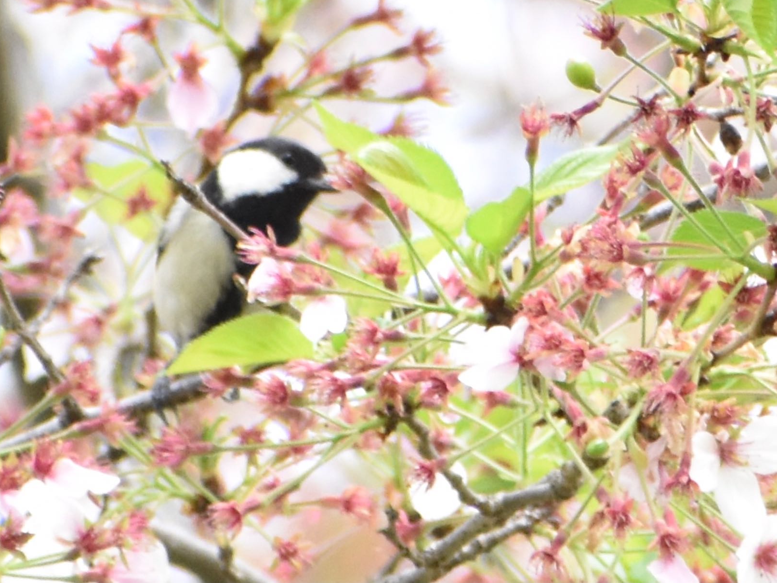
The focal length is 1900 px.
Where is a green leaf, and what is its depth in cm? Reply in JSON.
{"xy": [244, 344], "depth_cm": 46.4}
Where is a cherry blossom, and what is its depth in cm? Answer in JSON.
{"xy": [58, 499], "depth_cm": 46.6}
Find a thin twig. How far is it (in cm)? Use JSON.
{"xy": [4, 296], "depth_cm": 50.5}
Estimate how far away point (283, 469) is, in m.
0.519
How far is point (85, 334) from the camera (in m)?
0.648
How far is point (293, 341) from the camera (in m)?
0.462
